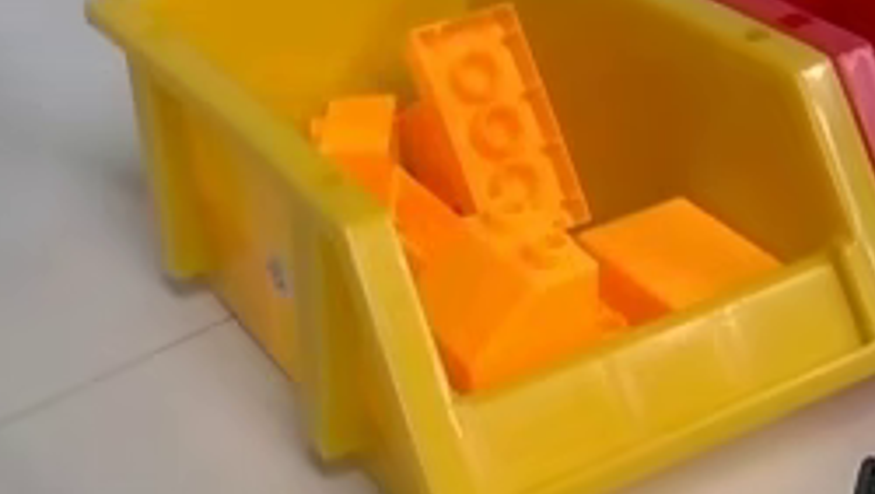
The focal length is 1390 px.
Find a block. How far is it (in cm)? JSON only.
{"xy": [481, 138], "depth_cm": 36.0}
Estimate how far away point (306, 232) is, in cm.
27.1
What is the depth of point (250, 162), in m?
0.292
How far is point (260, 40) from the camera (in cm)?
37.0
